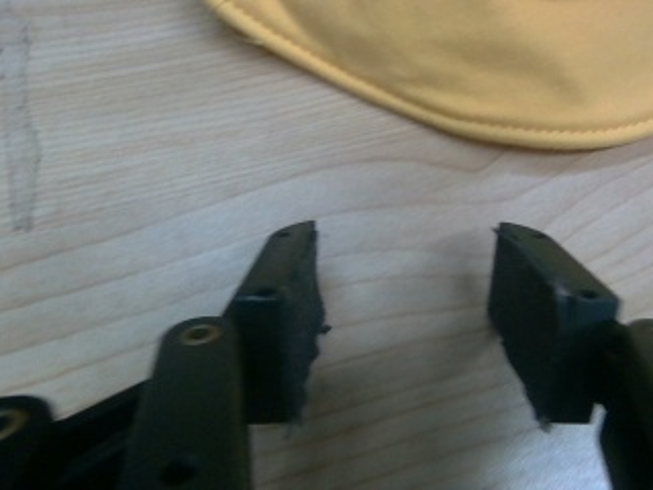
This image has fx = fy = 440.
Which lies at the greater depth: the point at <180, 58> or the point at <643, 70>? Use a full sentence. Ranking the point at <180, 58> and the point at <643, 70> by depth, the farther comes out as the point at <180, 58>.
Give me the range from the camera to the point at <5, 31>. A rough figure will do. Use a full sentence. Looking through the camera, the point at <5, 31> is about 149 mm away.
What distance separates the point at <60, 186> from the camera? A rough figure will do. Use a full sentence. The camera sees the point at <60, 186> at a depth of 129 mm.
